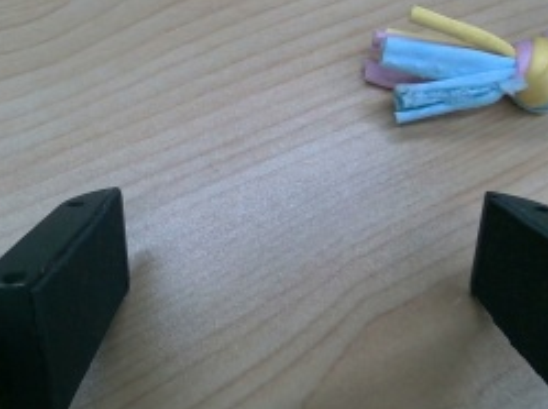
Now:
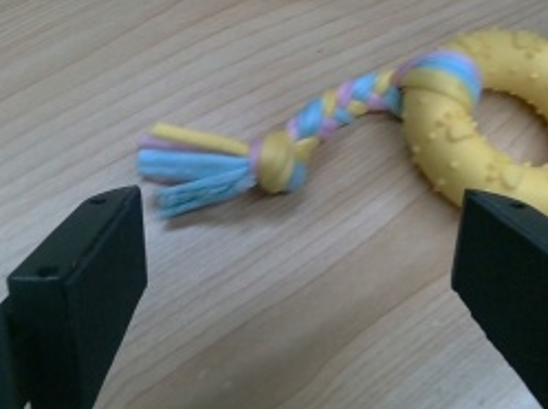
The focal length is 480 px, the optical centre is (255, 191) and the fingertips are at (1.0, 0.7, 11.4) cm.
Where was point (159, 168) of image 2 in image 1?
[408, 59]
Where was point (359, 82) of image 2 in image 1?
out of view
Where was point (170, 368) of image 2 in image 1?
[416, 289]
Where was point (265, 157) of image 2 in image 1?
[538, 58]
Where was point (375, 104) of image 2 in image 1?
out of view
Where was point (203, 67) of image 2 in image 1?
out of view
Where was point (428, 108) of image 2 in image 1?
out of view
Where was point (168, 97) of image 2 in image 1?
[386, 7]
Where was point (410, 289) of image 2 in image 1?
out of view
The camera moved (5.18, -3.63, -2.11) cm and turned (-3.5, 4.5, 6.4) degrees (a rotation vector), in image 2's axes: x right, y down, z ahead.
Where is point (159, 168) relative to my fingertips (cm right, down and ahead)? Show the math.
Same point in image 1: (408, 59)
Lens distortion: small
Corrected for the turn = (408, 59) rotated by (3.5, -4.5, -6.4) degrees = (353, 16)
Disparity in x = 353 - 159 = 194 px
Pixels from centre = 353 - 255 = 98 px
Depth = (focal length × move right - pixels from centre × move ahead) / disparity = (480 × 5.18 - 98 × (-2.11)) / 194 = (2486.4 - (-206.78)) / 194 = 2693.18 / 194 = 13.9 cm
Right of the camera = (x - centre x) × depth / focal length = (159 - 255) × 13.9 / 480 = -2.8 cm
Down from the camera = (y - centre y) × depth / focal length = (168 - 191) × 13.9 / 480 = -0.7 cm
Offset = (right, down, depth) - fingertips = (-2.8, -0.7, 13.9) - (1.0, 0.7, 11.4) = (-3.8, -1.4, 2.5) cm
Between the fingers? no
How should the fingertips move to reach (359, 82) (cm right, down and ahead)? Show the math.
Same point in image 1: out of view, so can't triangulate
Depth by eye ≈ 15.8 cm
Right of the camera = (x - centre x) × depth / focal length = (359 - 255) × 15.8 / 480 = 3.4 cm
Down from the camera = (y - centre y) × depth / focal length = (82 - 191) × 15.8 / 480 = -3.6 cm
Offset = (right, down, depth) - fingertips = (3.4, -3.6, 15.8) - (1.0, 0.7, 11.4) = (2.4, -4.3, 4.4) cm
Between the fingers? no
